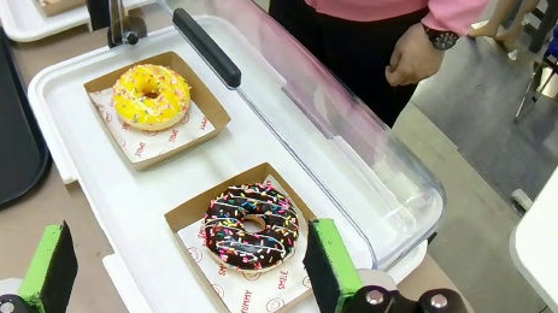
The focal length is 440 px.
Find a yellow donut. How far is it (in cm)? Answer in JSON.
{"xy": [151, 95], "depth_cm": 53.3}
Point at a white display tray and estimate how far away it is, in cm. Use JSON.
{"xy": [129, 201], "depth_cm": 45.4}
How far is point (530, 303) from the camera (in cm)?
112.4
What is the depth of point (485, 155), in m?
1.571
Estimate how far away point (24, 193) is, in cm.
44.3
